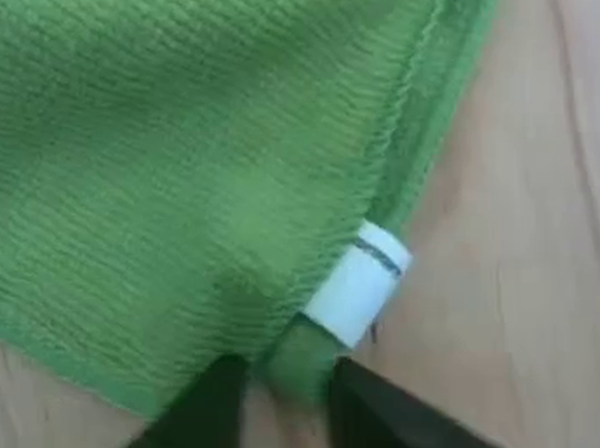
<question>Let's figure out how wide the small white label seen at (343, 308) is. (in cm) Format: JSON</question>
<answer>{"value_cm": 1.2}</answer>
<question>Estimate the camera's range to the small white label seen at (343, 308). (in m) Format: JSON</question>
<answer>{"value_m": 0.103}</answer>
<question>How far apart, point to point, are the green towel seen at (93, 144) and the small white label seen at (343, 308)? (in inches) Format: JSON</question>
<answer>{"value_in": 2.2}</answer>
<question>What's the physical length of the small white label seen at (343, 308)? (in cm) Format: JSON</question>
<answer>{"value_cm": 2.1}</answer>
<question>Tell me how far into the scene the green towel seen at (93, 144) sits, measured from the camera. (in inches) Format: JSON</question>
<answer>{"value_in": 4.2}</answer>
